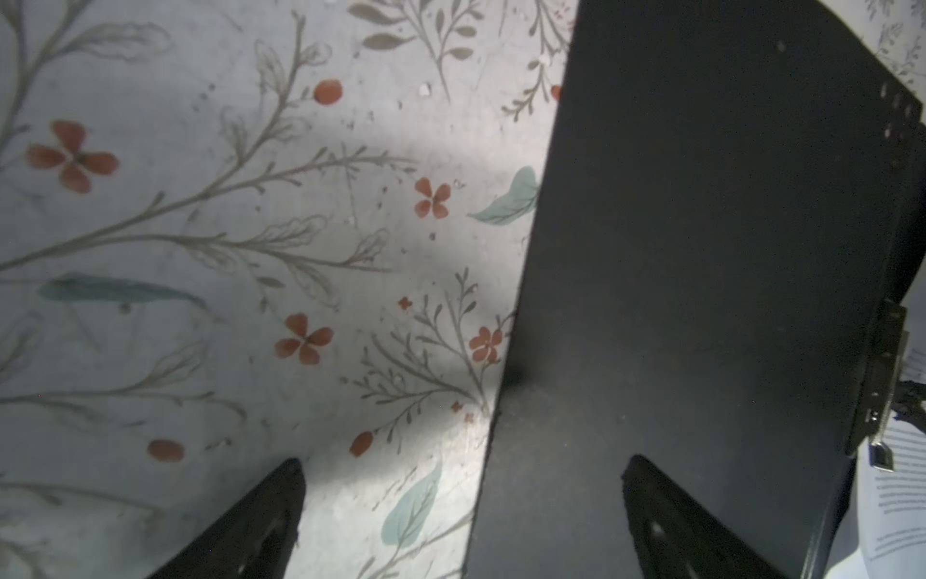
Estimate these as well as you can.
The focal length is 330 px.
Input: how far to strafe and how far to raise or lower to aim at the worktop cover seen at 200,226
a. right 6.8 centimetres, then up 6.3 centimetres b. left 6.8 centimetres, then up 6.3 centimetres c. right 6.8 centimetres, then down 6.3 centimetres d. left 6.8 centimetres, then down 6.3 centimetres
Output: b.
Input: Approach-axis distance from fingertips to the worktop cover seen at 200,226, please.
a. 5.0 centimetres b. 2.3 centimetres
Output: b.
